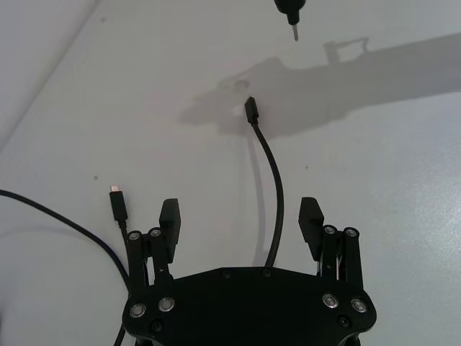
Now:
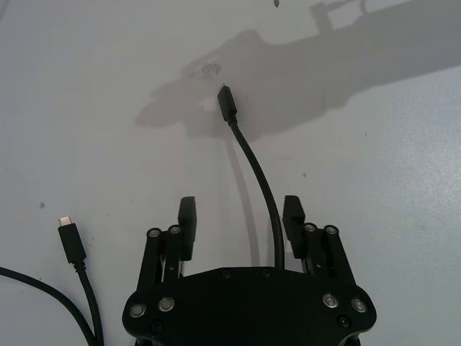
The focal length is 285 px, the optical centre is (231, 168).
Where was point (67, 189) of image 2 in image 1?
[117, 167]
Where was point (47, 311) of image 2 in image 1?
[94, 254]
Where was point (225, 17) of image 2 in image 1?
[256, 47]
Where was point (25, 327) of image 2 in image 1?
[76, 264]
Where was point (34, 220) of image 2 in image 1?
[89, 187]
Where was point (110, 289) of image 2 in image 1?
hidden
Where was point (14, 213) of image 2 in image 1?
[74, 181]
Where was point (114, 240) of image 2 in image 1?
[151, 206]
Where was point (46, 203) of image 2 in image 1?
[100, 176]
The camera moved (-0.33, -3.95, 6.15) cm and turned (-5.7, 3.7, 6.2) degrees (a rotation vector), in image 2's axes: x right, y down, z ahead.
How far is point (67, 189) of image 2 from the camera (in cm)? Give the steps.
Same point in image 1: (117, 167)
Lens distortion: small
Corrected for the turn = (117, 167) rotated by (5.7, -3.7, -6.2) degrees = (94, 152)
Parallax in y = 152 - 189 = -37 px
Pixels from centre = 152 - 168 = -16 px
Depth = (focal length × move down - pixels from centre × move ahead) / parallax = (285 × (-3.95) - (-16) × 6.15) / (-37) = (-1125.75 - (-98.4)) / (-37) = -1027.35 / (-37) = 27.8 cm
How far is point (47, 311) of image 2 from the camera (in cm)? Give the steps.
Same point in image 1: (94, 254)
Lens distortion: small
Corrected for the turn = (94, 254) rotated by (5.7, -3.7, -6.2) degrees = (84, 241)
Parallax in y = 241 - 311 = -70 px
Pixels from centre = 241 - 168 = 73 px
Depth = (focal length × move down - pixels from centre × move ahead) / parallax = (285 × (-3.95) - 73 × 6.15) / (-70) = (-1125.75 - 448.95) / (-70) = -1574.7 / (-70) = 22.5 cm
